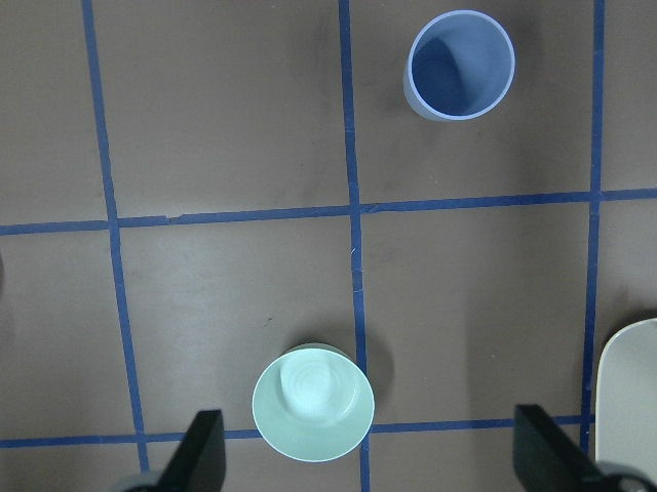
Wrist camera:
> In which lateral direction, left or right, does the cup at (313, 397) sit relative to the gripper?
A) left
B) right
A) left
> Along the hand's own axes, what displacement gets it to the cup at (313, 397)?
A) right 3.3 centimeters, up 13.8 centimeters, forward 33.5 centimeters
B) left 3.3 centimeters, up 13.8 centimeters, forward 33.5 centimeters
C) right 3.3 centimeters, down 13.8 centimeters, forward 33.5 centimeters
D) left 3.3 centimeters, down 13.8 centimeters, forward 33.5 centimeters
D) left 3.3 centimeters, down 13.8 centimeters, forward 33.5 centimeters
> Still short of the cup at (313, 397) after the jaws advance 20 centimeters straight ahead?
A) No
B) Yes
B) Yes
